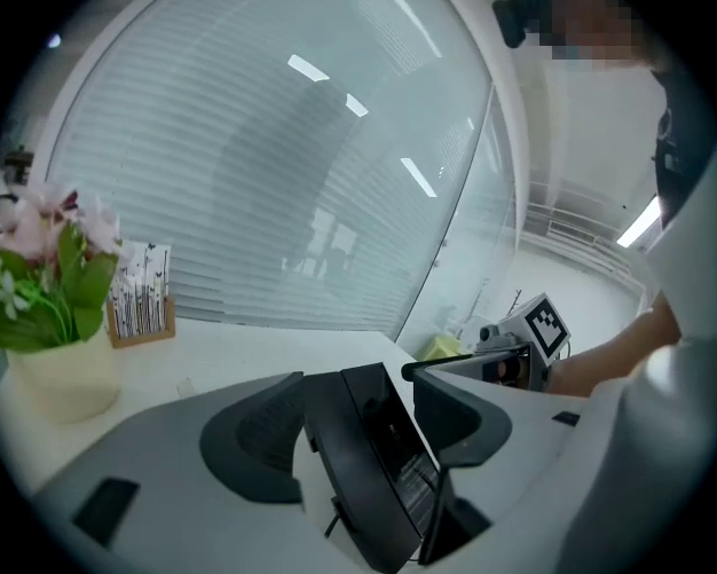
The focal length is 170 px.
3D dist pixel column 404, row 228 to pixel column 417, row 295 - 31 cm.
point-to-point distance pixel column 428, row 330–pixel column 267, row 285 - 91 cm.
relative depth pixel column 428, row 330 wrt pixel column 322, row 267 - 55 cm.
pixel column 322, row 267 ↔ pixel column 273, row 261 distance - 12 cm.
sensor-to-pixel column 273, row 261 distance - 34 cm.
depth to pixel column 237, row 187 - 24 cm.
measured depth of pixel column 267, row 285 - 35 cm.
